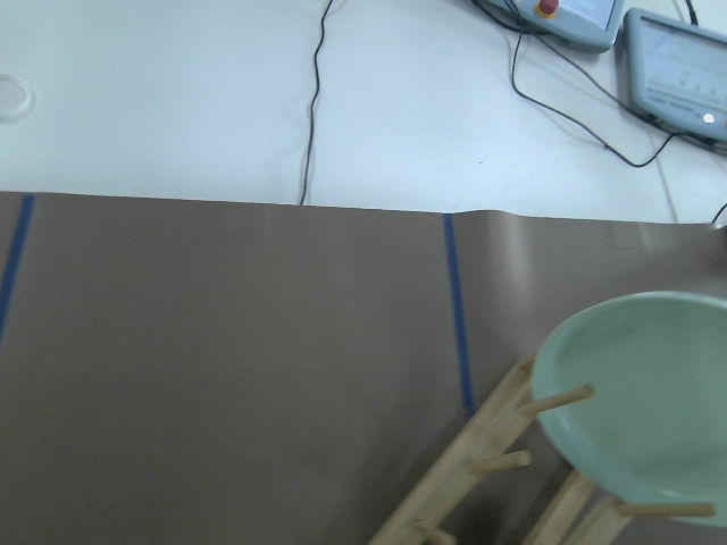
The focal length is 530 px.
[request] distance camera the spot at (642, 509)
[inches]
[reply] 15 in from the camera.
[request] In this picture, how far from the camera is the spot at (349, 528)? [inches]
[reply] The camera is 17 in from the spot at (349, 528).
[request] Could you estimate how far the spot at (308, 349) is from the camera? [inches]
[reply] The spot at (308, 349) sits about 19 in away.
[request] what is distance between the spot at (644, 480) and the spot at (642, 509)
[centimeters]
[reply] Looks like 2 cm.
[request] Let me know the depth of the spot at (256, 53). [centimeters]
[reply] Estimated at 71 cm.
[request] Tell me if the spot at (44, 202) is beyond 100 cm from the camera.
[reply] no
